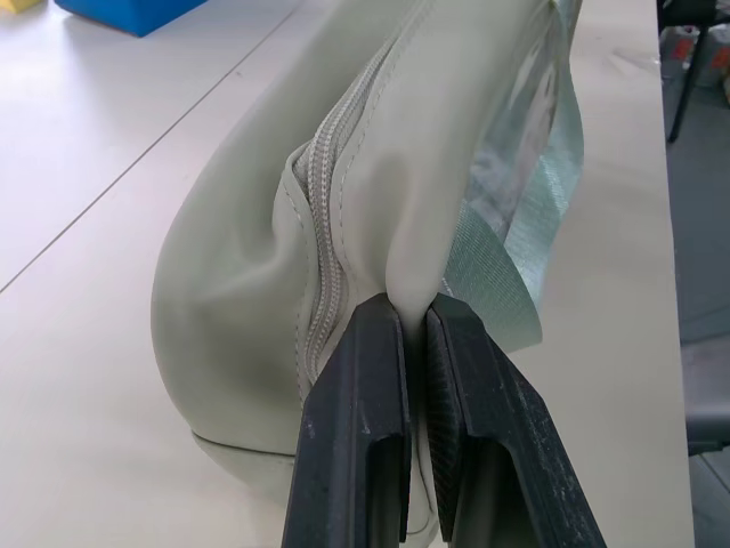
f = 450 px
Looking at this photo, is the point at (218,363) farther from the camera than the point at (346,359)? Answer in JSON.
Answer:
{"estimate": true}
What depth would a depth sensor at the camera report for the point at (230,324)? [inches] Roughly is fine. Answer in JSON.
Answer:
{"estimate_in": 4}
Which of the point at (560,81) or the point at (180,19) is the shorter distance from the camera? Answer in JSON.
Answer:
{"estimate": "point at (560,81)"}
What's the range from the camera to the point at (435,363)? [inches] Roughly is fine. Answer in JSON.
Answer:
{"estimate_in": 3}
So how far is the point at (218,363) from the point at (435,363)? [inches] Roughly is fine. Answer in JSON.
Answer:
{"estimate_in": 2}
